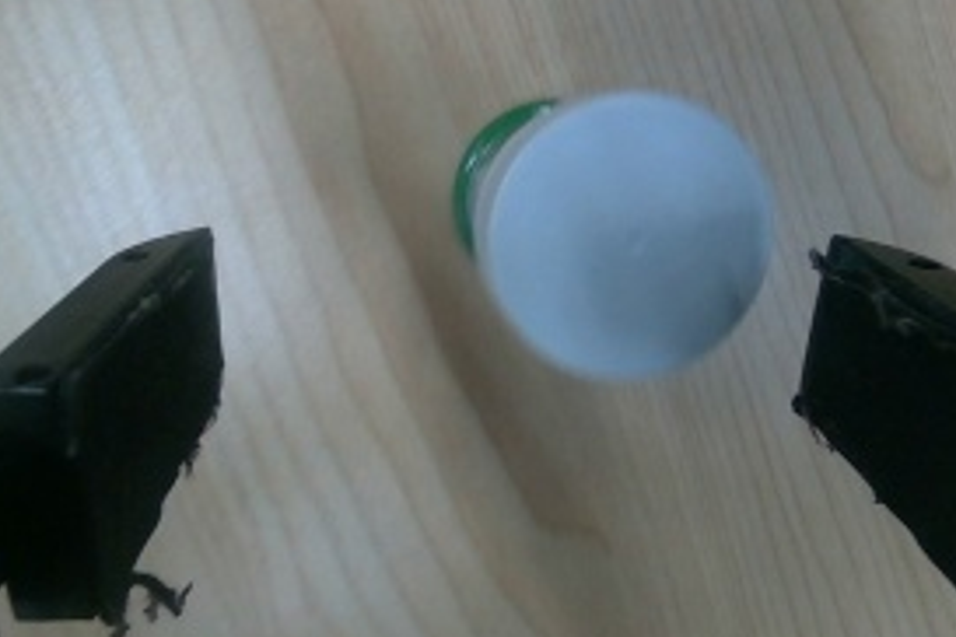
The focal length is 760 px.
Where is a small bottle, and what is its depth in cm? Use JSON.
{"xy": [621, 232], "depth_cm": 10.2}
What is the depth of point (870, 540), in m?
0.18
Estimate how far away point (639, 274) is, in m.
0.10
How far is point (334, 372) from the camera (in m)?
0.16
